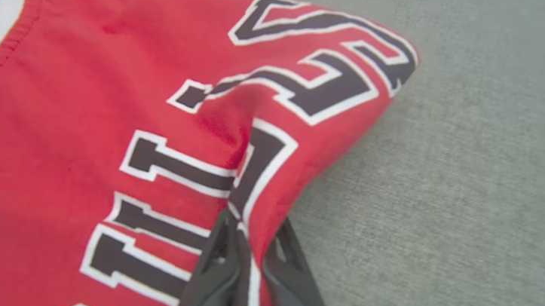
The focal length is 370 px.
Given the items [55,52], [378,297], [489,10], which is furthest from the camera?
[489,10]

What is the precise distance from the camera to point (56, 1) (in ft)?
0.534

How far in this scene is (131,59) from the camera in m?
0.142

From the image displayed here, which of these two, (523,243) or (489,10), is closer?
(523,243)

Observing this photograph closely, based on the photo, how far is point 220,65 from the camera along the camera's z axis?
13.5cm

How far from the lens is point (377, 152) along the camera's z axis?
135mm

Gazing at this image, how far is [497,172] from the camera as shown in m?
0.131

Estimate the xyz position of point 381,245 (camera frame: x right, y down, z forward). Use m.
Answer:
(0.033, 0.029, 0.115)

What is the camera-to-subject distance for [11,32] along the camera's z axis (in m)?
0.145

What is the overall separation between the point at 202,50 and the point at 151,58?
21 millimetres

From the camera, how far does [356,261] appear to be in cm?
11.2

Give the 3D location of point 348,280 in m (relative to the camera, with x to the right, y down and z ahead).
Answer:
(0.022, 0.038, 0.109)

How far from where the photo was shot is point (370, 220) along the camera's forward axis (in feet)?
0.394

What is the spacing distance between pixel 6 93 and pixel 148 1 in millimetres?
67

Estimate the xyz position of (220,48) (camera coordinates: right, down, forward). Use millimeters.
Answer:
(-20, -39, 140)

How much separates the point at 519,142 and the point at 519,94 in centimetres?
2.5

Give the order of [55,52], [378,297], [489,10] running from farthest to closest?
1. [489,10]
2. [55,52]
3. [378,297]

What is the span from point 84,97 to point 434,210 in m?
0.126

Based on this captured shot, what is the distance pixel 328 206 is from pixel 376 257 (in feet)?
0.072

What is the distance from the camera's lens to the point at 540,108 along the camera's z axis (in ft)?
0.487

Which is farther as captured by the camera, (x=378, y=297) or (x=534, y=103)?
(x=534, y=103)

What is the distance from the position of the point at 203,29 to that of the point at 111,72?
3.9cm
